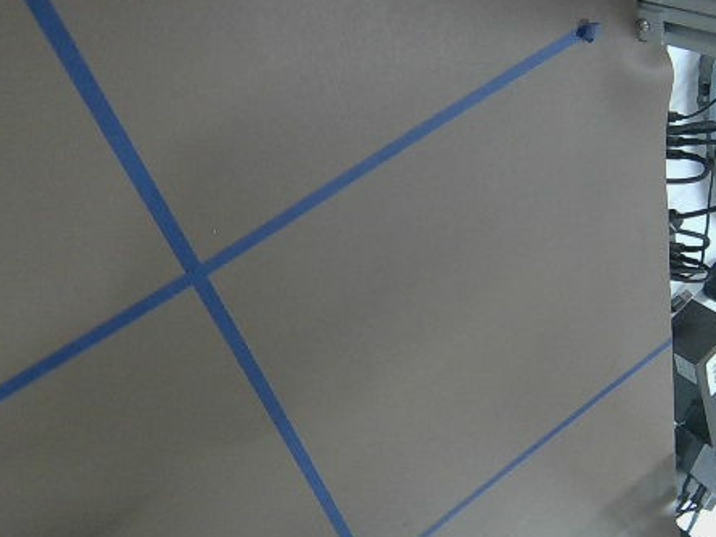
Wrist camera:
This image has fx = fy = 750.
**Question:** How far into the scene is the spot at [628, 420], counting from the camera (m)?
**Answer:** 0.830 m

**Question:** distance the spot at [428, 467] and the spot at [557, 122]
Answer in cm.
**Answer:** 31.5 cm

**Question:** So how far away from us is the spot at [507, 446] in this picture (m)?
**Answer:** 0.720 m

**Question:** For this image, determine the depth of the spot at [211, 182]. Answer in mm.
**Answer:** 425 mm

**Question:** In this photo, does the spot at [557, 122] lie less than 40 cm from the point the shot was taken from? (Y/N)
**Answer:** N

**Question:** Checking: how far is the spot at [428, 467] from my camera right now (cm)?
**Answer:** 66.4 cm

